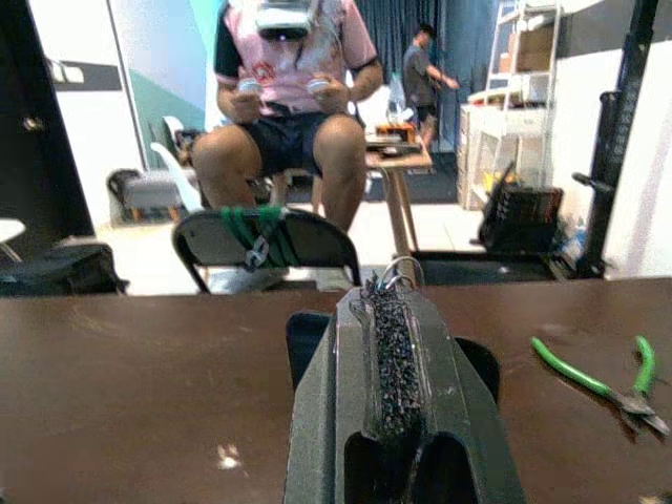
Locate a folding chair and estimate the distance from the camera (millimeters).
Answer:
(263, 247), 856 millimeters

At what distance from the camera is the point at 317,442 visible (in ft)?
0.21

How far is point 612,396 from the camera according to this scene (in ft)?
1.02

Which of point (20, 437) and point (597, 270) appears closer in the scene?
point (20, 437)

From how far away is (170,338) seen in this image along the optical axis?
0.46 metres

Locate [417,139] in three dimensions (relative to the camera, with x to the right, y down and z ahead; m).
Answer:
(0.283, -0.368, 1.482)

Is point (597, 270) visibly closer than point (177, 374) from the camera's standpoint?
No

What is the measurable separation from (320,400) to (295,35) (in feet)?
3.55

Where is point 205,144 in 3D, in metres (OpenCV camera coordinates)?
(-0.328, -0.246, 1.043)

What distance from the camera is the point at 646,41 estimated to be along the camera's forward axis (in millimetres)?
1056

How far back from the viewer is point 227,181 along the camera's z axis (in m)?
1.07

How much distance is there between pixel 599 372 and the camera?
0.34m

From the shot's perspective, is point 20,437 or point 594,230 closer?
point 20,437

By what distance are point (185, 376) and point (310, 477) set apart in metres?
0.37

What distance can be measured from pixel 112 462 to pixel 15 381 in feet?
0.58

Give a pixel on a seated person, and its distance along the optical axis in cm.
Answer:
(298, 101), 113.8 cm

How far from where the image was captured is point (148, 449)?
314 millimetres

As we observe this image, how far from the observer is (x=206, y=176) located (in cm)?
105.7

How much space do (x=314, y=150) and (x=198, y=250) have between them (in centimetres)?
38.4
